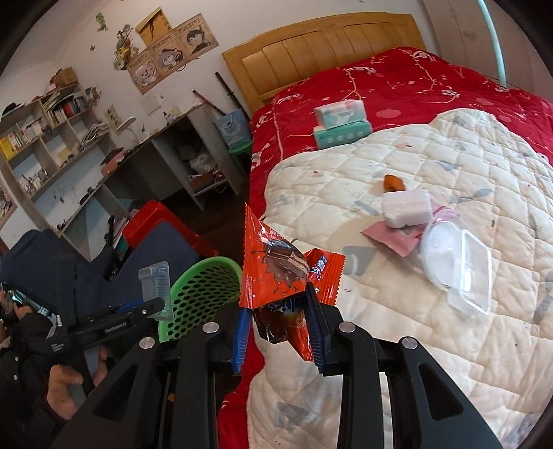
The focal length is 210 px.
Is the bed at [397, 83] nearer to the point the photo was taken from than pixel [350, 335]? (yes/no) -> no
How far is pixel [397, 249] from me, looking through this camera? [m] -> 0.204 m.
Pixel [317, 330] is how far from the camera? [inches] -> Looks like 3.0 in.
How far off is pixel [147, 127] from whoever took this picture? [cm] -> Its depth is about 156.6 cm.
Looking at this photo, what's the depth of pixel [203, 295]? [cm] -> I'd say 55.2 cm.
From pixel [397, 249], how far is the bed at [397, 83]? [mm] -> Just about 1234 mm.
